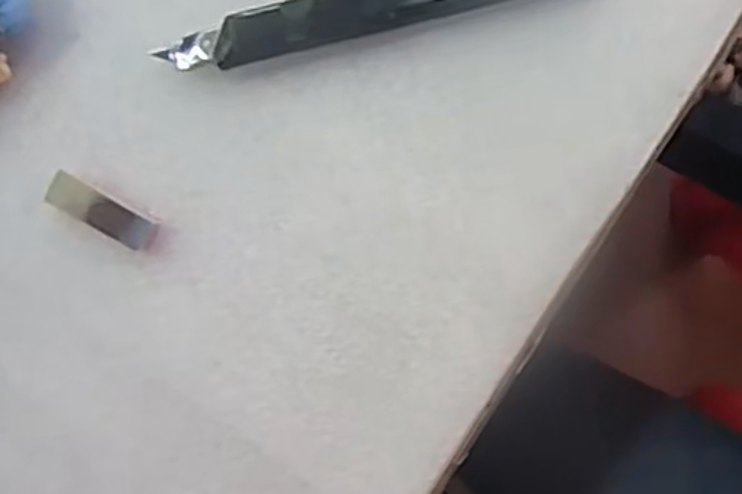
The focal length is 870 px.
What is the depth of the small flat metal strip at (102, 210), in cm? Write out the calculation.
Edges: (49, 183), (154, 241)
Real size ≈ 3.9 cm
Size in the image = √((154 - 49)² + (241 - 183)²) = 120 px
Distance from the camera = focal length · real size / size in the image = 870 · 3.9 / 120 = 28.3 cm
